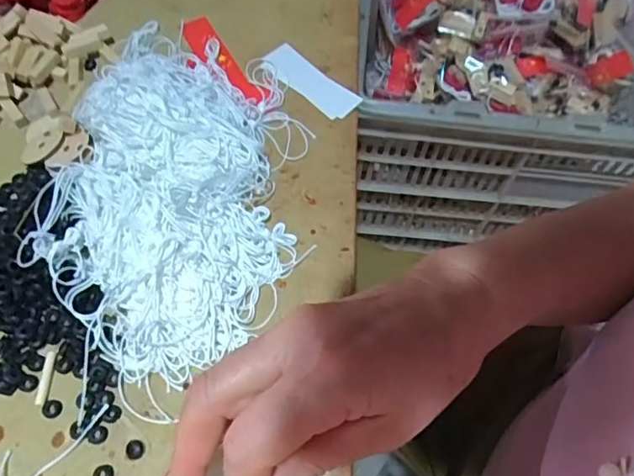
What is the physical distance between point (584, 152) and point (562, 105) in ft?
0.381

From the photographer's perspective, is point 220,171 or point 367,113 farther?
point 367,113

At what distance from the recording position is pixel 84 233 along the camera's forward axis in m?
0.319

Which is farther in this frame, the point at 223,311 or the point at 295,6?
the point at 295,6

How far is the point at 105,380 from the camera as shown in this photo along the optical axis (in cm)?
29.9

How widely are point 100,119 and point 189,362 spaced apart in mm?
175

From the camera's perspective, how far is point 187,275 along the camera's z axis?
1.013 feet

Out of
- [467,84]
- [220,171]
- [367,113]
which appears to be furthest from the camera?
[467,84]

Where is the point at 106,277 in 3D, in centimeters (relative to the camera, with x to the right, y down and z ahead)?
(-12.5, 2.4, 30.9)

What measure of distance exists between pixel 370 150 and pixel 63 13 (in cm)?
32.2

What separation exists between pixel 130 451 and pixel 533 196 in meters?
0.535

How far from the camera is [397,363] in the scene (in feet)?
0.633

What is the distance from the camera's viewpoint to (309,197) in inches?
14.38

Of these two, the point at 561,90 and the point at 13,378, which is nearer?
the point at 13,378

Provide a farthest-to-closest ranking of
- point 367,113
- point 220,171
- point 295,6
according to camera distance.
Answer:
point 367,113 > point 295,6 > point 220,171

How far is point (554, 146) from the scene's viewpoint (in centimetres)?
54.5

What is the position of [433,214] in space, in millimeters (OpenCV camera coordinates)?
(156, -31, 697)

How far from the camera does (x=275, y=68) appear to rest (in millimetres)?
420

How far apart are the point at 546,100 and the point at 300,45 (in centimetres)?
35.5

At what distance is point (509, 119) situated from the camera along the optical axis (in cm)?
51.6

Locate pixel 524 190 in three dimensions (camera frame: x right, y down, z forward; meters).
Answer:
(0.249, -0.057, 0.626)

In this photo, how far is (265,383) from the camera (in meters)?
0.199

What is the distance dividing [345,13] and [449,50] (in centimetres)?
19.8
